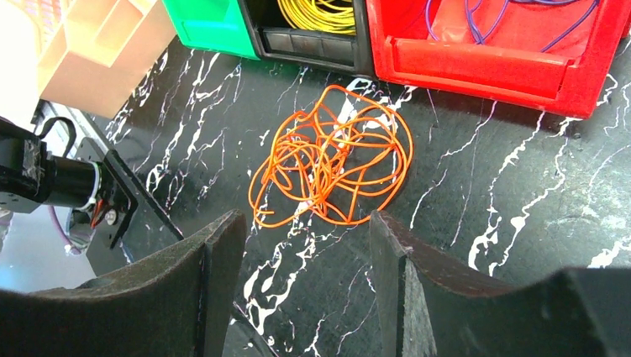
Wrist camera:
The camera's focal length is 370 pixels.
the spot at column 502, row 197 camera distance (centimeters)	20.6
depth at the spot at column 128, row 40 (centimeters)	43.7
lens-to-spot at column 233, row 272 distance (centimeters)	12.9
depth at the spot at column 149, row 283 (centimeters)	7.4
